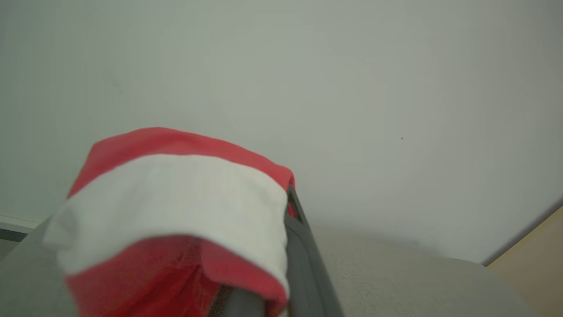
1. Find the distance between pixel <61, 92> and the camera. Give it in mm. Just the number.
312
2. What depth does the camera see pixel <434, 196> at in mm? Just the number.
526
3. Pixel <454, 128> is less than 240 mm from camera, true?
no
4. Is pixel <420, 62> out past 270 mm from the camera?
yes
5. Does pixel <462, 149> appear closer to the camera than pixel <122, 122> in this picture?
no
6. Between pixel <477, 54> and pixel <420, 62>, how far is it in mm? Just the number.
101
7. In the actual world, pixel <454, 128> is how far from pixel <462, 149> in mm? Just the number.
67
